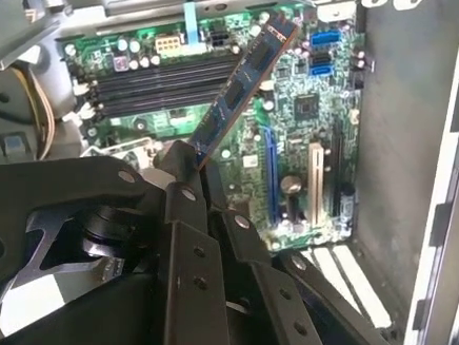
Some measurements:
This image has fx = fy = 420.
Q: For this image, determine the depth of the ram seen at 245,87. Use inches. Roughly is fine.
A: 6 in
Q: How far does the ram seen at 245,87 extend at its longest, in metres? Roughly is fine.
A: 0.05 m
